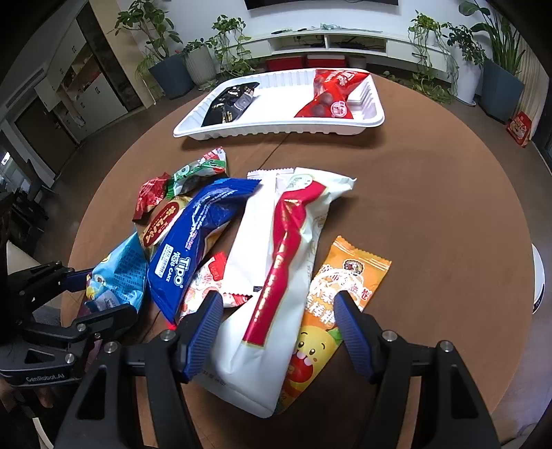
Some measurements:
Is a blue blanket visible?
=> No.
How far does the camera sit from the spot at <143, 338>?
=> Approx. 13.8 centimeters.
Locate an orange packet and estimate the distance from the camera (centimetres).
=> <331, 304>, 12.2 centimeters
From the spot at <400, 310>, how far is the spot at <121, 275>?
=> Approx. 20.4 centimeters.
